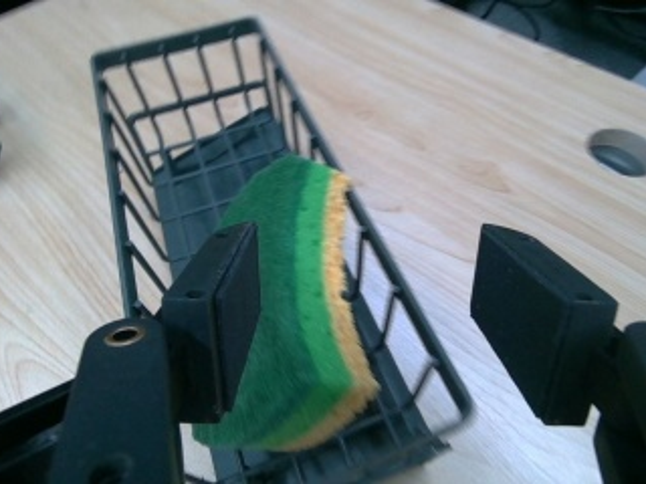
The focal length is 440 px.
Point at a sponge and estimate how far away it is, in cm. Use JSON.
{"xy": [307, 388], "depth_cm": 11.7}
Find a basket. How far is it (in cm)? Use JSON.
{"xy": [168, 107], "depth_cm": 26.8}
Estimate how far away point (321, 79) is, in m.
0.376
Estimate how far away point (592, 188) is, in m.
0.300
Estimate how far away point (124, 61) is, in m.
0.231
